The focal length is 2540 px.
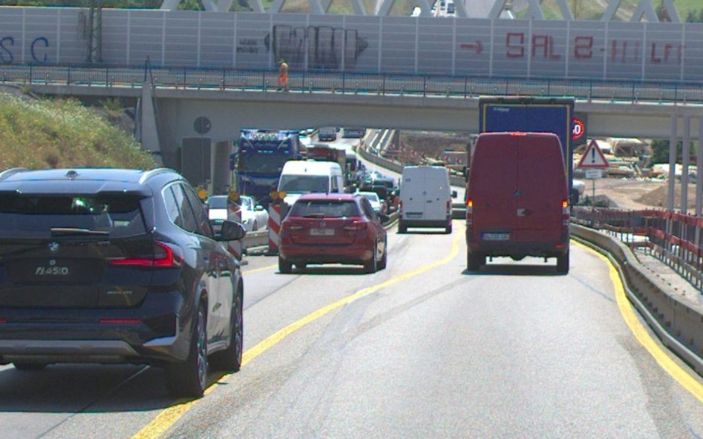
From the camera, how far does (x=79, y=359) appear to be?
54.7 ft

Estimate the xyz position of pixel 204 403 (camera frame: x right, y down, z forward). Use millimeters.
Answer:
(-994, 1241, 17299)

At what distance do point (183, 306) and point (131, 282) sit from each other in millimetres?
375

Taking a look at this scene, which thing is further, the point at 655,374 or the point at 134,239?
the point at 655,374

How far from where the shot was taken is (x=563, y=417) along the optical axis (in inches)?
658

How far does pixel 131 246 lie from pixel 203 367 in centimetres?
101

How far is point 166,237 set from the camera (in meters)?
16.8

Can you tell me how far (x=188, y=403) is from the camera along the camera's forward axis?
57.4 ft

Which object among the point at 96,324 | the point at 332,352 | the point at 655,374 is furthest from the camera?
the point at 332,352

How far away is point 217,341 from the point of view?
58.0 feet

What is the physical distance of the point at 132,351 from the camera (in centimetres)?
1657

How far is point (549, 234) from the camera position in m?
46.8

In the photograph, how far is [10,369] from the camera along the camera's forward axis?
1764 cm

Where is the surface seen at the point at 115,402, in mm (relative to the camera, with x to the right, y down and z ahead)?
(-1599, 1234, 17325)

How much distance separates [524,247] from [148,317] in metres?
30.7

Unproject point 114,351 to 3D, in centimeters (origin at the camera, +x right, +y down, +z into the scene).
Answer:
(-153, 85, 1656)

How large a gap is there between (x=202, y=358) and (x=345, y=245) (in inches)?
1109

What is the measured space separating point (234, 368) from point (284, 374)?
389 millimetres

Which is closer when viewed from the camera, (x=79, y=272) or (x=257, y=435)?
(x=257, y=435)

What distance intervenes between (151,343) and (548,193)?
30614 mm

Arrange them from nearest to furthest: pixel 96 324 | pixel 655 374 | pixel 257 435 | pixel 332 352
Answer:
pixel 257 435 < pixel 96 324 < pixel 655 374 < pixel 332 352

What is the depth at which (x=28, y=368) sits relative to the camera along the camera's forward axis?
16672mm

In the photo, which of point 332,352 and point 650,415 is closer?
point 650,415
